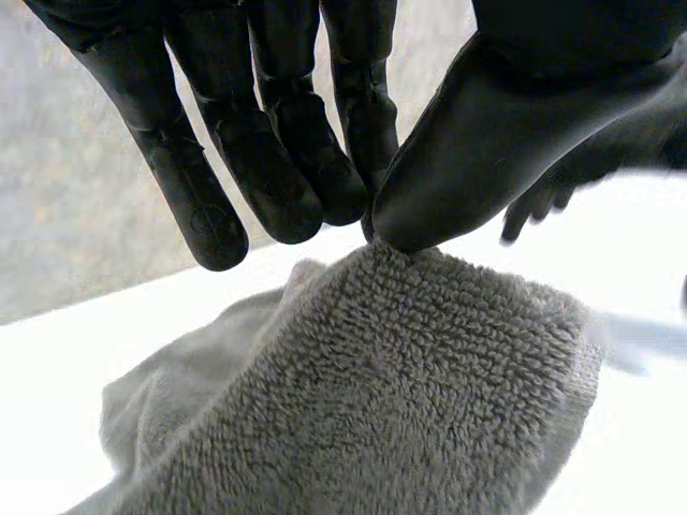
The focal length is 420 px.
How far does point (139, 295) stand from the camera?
626mm

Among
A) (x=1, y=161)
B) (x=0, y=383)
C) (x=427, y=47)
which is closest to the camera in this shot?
(x=0, y=383)

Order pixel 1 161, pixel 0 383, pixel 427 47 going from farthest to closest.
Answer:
1. pixel 427 47
2. pixel 1 161
3. pixel 0 383

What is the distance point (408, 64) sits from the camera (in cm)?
78.1

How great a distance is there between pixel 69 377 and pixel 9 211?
0.286 m

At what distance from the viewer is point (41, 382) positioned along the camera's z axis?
0.440m

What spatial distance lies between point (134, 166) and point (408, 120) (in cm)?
49.1

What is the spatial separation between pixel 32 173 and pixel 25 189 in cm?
2.5

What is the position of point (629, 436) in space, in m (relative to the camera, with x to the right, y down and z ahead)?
(0.219, 0.135, 0.321)

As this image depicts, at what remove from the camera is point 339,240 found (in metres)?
0.709

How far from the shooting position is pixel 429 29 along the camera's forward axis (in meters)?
0.783

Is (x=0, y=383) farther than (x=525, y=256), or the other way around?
(x=525, y=256)

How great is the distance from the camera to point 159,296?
608 mm

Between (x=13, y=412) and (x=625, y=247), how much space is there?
744 millimetres

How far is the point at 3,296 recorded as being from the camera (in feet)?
1.945

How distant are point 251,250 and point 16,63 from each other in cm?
40.4

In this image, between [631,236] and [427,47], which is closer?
[631,236]

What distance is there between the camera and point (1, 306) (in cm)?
59.4

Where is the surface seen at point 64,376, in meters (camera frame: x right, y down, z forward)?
(-0.299, 0.123, 0.446)

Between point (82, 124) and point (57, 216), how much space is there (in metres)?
0.135

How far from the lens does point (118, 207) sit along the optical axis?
24.81 inches

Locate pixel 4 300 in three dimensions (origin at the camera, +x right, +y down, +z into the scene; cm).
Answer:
(-48.4, 5.7, 59.4)
